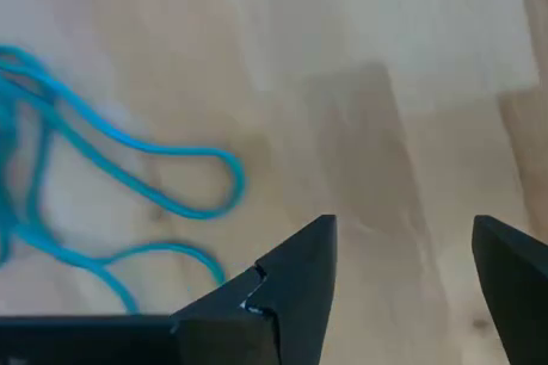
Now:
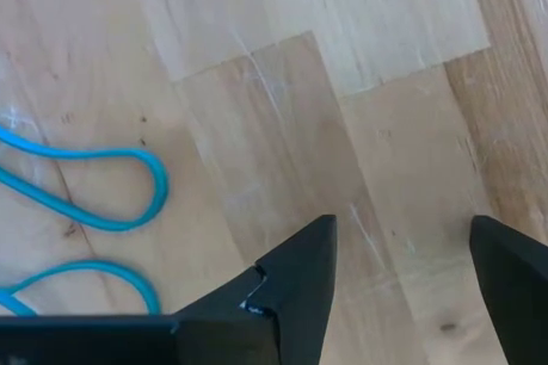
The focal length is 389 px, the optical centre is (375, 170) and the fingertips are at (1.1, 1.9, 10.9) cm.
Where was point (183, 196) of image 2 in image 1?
[257, 192]
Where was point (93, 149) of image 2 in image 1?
[184, 148]
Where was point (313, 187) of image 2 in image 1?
[370, 190]
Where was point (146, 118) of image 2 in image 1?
[231, 125]
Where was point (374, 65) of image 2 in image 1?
[436, 92]
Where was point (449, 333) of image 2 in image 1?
[481, 329]
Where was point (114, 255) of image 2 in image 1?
[191, 240]
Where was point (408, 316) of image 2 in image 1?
[446, 311]
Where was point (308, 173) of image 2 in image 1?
[368, 178]
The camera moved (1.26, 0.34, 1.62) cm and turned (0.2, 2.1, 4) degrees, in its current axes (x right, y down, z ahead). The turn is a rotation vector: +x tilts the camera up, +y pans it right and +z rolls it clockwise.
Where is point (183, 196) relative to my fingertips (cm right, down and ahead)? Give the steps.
In image 1: (257, 192)
Lens distortion: small
With the camera's turn undone = (257, 192) rotated by (-0.2, -2.1, -4) degrees = (243, 202)
Shift in x = 243 − 183 = 60 px
Pixels from centre = 243 − 375 = -132 px
Depth = (focal length × move right − pixels from centre × move ahead) ÷ shift = (389 × 1.26 − (-132) × 1.62) ÷ 60 = (490.14 − (-213.84)) ÷ 60 = 703.98 ÷ 60 = 11.7 cm
Right of the camera = (x − centre x) × depth ÷ focal length = (183 − 375) × 11.7 ÷ 389 = -5.8 cm
Down from the camera = (y − centre y) × depth ÷ focal length = (196 − 170) × 11.7 ÷ 389 = 0.8 cm
Offset = (right, down, depth) − fingertips = (-5.8, 0.8, 11.7) − (1.1, 1.9, 10.9) = (-6.9, -1.1, 0.8) cm
Between the fingers? no
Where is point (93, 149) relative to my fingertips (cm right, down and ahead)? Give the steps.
In image 1: (184, 148)
Lens distortion: small
With the camera's turn undone = (184, 148) rotated by (-0.2, -2.1, -4) degrees = (165, 163)
Shift in x = 165 − 93 = 72 px
Pixels from centre = 165 − 375 = -210 px
Depth = (focal length × move right − pixels from centre × move ahead) ÷ shift = (389 × 1.26 − (-210) × 1.62) ÷ 72 = (490.14 − (-340.2)) ÷ 72 = 830.34 ÷ 72 = 11.5 cm
Right of the camera = (x − centre x) × depth ÷ focal length = (93 − 375) × 11.5 ÷ 389 = -8.3 cm
Down from the camera = (y − centre y) × depth ÷ focal length = (149 − 170) × 11.5 ÷ 389 = -0.6 cm
Offset = (right, down, depth) − fingertips = (-8.3, -0.6, 11.5) − (1.1, 1.9, 10.9) = (-9.4, -2.5, 0.6) cm
Between the fingers? no
